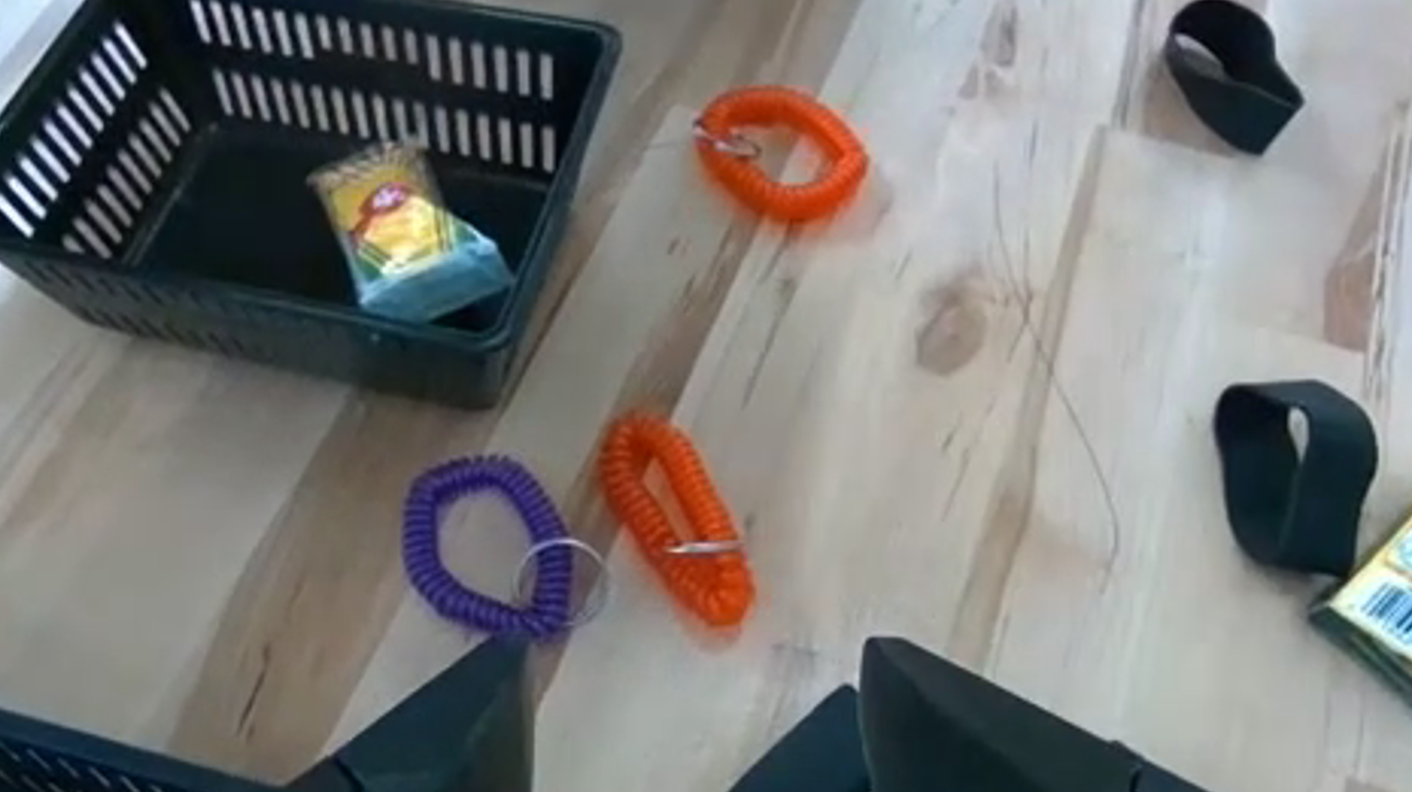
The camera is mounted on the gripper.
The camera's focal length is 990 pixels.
What is the depth value of the orange coil at pixel (669, 526), in cm? -> 25.2 cm
Give me the width of the orange coil at pixel (669, 526), please. (in cm) -> 2.5 cm
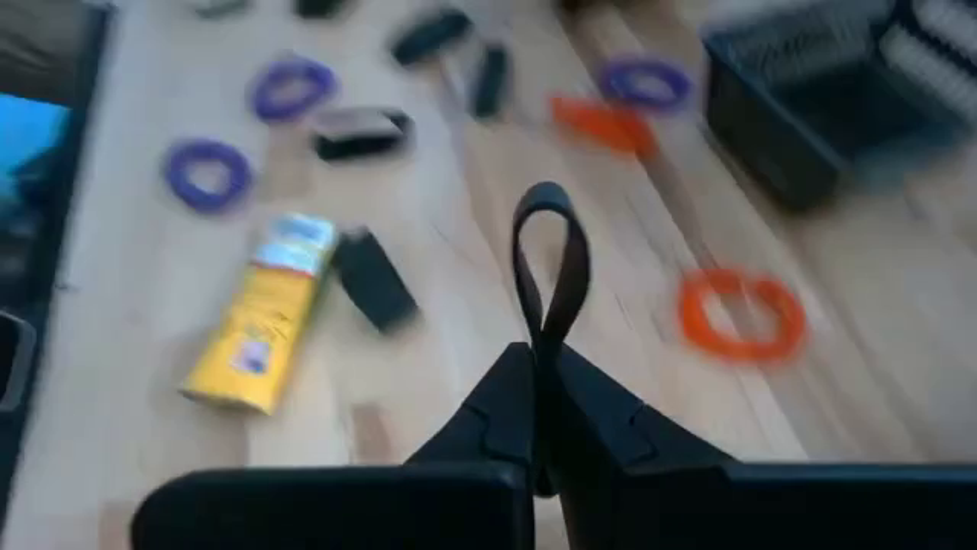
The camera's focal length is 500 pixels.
What is the depth value of the yellow box at pixel (260, 332), in cm? -> 21.3 cm
Give me the width of the yellow box at pixel (260, 332), please. (in cm) -> 3.5 cm
